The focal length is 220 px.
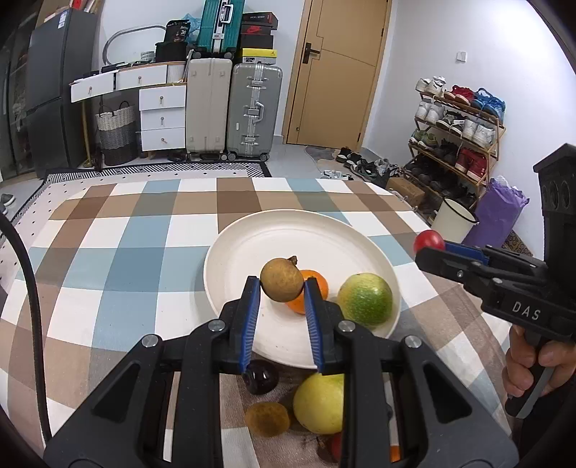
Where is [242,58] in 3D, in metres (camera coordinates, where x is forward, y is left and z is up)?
(1.574, 0.362, 1.528)

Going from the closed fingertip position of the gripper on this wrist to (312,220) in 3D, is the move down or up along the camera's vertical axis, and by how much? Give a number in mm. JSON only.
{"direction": "up", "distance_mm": 42}

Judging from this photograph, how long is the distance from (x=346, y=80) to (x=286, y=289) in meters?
3.144

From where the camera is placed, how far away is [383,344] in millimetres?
69

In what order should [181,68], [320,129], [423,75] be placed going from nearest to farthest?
[181,68]
[423,75]
[320,129]

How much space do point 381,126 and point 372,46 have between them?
1.217 m

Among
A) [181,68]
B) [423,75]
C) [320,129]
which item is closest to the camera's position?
[181,68]

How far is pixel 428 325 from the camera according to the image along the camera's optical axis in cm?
22.6

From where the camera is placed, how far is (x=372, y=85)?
251.3 cm

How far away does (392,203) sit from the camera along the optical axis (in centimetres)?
49.8

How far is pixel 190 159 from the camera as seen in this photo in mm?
1878

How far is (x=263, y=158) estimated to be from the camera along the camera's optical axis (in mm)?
2126

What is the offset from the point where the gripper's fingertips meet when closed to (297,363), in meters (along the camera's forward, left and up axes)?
(0.030, -0.014, -0.082)

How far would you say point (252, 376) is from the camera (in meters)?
0.147

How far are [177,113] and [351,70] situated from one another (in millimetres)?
2262

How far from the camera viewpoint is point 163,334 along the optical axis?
6.96 inches

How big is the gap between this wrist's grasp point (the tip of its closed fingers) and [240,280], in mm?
129

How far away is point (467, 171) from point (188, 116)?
2.268 metres

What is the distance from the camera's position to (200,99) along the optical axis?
1573 millimetres

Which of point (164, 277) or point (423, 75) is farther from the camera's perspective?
point (423, 75)

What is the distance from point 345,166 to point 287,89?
1.201 m

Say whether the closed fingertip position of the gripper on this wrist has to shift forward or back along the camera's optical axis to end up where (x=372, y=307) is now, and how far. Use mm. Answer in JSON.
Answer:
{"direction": "forward", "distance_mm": 61}

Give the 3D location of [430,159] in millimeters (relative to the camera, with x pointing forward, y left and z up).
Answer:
(1616, -1351, 601)

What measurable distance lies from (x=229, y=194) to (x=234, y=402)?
34.4 centimetres

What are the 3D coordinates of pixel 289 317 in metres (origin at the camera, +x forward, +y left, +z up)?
(0.220, -0.008, -0.097)

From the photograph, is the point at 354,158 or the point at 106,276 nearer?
the point at 106,276

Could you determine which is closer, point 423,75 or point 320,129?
point 423,75
